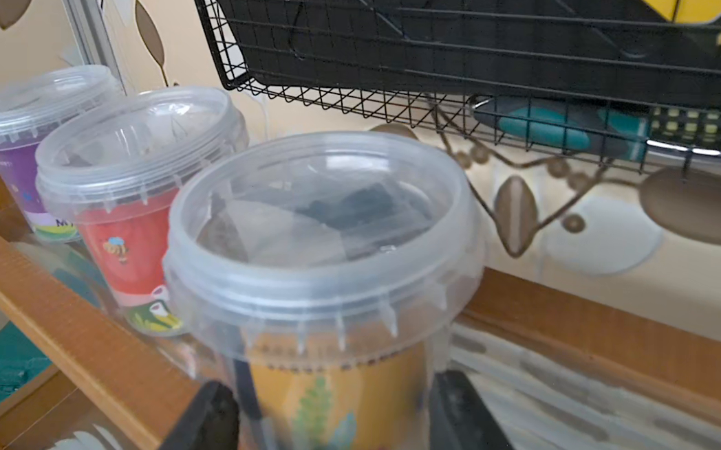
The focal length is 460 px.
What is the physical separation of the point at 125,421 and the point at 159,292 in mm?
36

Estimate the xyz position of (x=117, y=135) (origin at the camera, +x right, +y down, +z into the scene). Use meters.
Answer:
(-0.088, -0.031, 0.158)

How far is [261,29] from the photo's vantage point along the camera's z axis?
0.734 feet

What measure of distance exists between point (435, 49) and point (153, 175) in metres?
0.118

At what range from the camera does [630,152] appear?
0.569 feet

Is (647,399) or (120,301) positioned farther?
(120,301)

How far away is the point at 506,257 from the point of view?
43.4cm

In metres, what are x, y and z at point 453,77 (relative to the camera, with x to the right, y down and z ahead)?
(0.037, -0.056, 0.183)

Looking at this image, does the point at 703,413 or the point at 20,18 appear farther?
the point at 20,18

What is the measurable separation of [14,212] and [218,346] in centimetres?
23.3

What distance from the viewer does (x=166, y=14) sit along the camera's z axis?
1.681ft

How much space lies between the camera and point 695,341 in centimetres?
14.5

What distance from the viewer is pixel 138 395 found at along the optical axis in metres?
0.148

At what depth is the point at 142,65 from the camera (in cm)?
59.1

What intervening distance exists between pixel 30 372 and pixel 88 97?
417mm

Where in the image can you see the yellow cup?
(325, 311)

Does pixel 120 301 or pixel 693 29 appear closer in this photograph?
pixel 693 29

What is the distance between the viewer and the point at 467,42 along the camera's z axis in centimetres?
17.4
